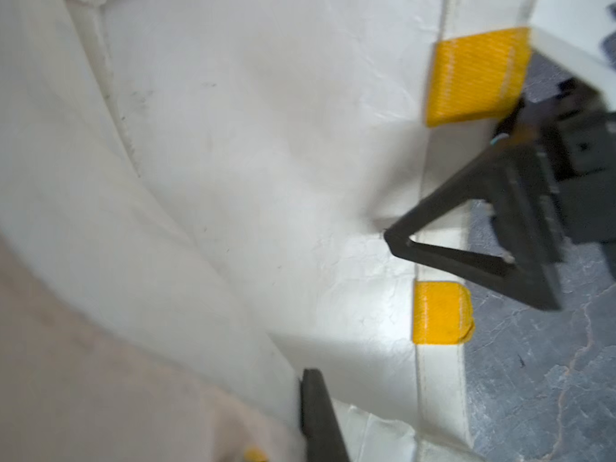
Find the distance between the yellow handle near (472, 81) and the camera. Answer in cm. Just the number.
13.7
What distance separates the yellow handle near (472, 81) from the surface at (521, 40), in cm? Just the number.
2.1
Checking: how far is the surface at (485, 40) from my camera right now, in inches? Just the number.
5.0
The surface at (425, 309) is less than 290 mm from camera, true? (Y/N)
Y
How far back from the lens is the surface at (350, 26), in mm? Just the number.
145
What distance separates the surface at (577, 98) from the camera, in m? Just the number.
0.118
